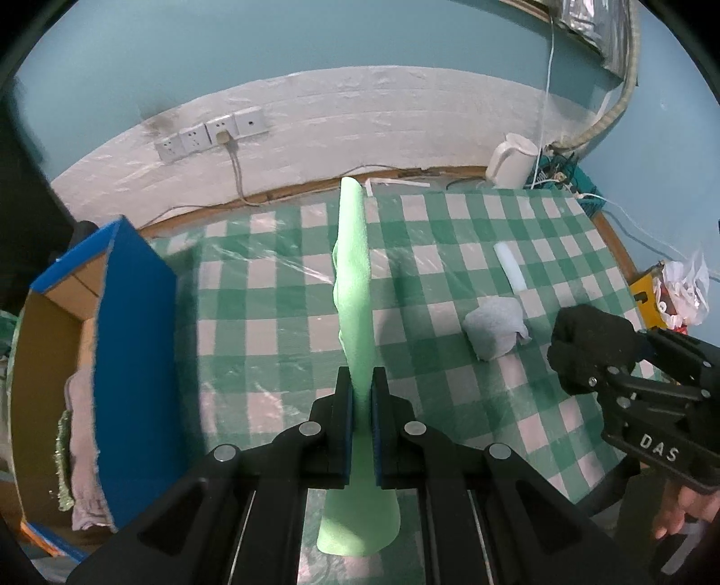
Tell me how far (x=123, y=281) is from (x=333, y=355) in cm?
20.0

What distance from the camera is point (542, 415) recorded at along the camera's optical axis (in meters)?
0.22

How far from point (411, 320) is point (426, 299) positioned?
30 millimetres

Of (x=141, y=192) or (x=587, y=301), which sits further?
(x=141, y=192)

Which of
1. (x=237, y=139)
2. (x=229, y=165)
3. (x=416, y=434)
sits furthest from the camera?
(x=229, y=165)

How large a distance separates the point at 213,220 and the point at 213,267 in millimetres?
680

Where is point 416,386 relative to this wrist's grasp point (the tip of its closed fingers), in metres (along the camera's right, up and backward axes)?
(0.052, -0.040, -0.106)

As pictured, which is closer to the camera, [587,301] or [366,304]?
[366,304]

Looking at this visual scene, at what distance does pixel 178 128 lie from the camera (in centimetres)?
52.3

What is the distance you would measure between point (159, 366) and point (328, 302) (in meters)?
0.17

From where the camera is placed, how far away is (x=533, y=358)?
24.9 centimetres

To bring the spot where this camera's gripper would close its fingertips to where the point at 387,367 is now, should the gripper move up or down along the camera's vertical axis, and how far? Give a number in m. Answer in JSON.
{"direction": "down", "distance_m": 0.023}

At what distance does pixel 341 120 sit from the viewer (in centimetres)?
65.7

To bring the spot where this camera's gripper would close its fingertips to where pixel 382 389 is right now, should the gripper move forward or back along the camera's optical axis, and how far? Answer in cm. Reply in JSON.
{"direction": "back", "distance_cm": 3.1}

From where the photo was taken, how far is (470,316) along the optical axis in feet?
0.82

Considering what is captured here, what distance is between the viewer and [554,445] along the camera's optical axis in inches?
7.67

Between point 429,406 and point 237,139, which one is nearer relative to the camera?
point 429,406

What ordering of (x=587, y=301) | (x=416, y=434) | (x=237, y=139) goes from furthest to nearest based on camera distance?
(x=237, y=139)
(x=587, y=301)
(x=416, y=434)

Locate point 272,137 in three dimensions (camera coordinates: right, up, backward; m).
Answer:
(-0.246, 0.470, -0.655)

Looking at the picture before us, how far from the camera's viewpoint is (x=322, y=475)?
0.07m

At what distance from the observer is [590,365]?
10.2cm

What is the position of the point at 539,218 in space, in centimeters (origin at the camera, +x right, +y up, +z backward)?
(26.6, 12.4, -32.9)

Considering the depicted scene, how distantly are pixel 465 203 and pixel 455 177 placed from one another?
0.71 m

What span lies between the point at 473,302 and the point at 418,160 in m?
0.74

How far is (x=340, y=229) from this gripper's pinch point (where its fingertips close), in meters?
0.07

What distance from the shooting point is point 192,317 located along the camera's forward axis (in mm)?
240

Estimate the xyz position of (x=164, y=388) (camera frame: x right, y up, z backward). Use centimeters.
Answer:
(-17.2, -7.5, -19.2)
